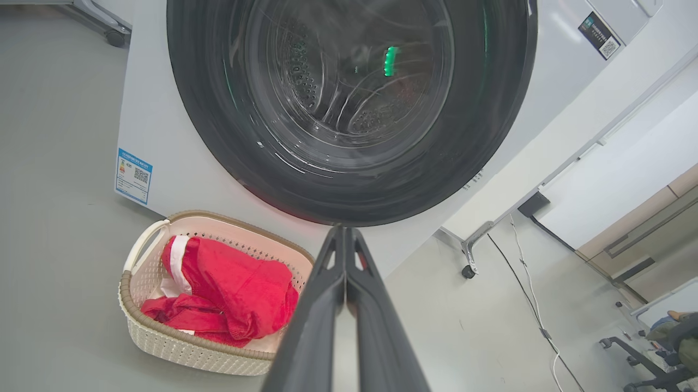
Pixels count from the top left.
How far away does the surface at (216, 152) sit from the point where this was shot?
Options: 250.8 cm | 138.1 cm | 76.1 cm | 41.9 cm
41.9 cm
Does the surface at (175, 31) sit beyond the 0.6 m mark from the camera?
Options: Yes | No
No
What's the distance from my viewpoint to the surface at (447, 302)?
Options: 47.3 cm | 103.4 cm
103.4 cm
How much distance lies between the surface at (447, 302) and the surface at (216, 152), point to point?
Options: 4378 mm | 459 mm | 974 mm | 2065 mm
974 mm
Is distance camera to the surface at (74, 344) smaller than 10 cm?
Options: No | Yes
No
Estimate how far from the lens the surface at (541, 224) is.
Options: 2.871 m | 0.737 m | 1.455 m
2.871 m
